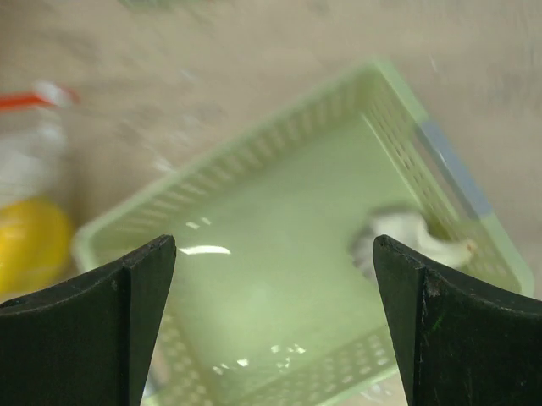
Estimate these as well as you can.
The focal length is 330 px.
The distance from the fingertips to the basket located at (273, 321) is two hundred five millimetres.
